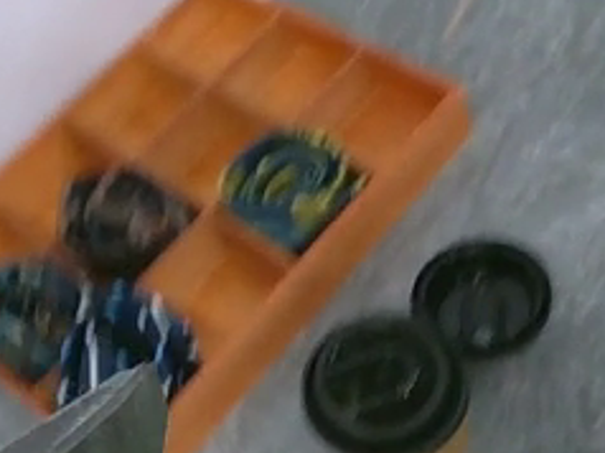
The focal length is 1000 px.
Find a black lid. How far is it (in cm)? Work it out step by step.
Position in the image: (382, 383)
Opposite edges: (303, 390), (466, 390)
Apparent span = 466 − 303 = 163 px
True span ≈ 8.6 cm
Distance from the camera = focal length × true span / apparent span = 1000 × 8.6 / 163 = 52.8 cm
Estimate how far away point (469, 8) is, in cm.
80.1
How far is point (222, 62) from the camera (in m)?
0.780
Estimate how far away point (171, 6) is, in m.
0.800
